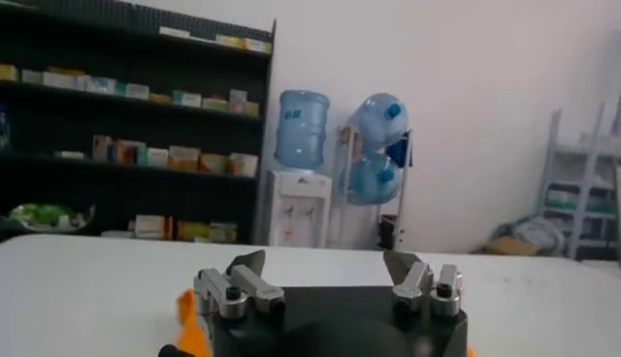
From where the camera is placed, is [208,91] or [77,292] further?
[208,91]

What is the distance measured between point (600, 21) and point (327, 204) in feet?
8.537

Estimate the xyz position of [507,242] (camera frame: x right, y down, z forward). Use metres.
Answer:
(1.375, 0.428, 2.236)

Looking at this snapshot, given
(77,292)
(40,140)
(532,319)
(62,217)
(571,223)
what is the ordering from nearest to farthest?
1. (77,292)
2. (532,319)
3. (62,217)
4. (40,140)
5. (571,223)

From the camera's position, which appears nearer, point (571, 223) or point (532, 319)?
point (532, 319)

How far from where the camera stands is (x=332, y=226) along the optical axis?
198.1 centimetres

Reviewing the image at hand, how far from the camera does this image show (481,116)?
2263 mm

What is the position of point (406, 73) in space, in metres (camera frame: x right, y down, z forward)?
(0.607, -0.708, 2.083)

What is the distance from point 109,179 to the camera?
169.6 centimetres

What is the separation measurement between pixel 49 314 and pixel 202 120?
5.172 ft

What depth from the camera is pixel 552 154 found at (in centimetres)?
244.7

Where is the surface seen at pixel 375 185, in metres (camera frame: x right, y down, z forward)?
(0.320, 0.022, 1.638)

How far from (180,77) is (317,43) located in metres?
0.819

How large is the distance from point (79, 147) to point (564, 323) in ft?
6.719

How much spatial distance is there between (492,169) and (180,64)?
219.7 centimetres

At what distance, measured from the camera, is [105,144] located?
1650 mm

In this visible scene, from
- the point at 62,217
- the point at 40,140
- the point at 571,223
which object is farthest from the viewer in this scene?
the point at 571,223

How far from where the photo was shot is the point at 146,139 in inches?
68.31

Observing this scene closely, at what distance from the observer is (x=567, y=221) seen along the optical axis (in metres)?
2.397

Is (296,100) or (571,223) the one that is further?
(571,223)

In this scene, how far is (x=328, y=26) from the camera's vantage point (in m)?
1.931

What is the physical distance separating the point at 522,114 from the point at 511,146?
24.1 centimetres

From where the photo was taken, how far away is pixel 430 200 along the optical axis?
2.233m
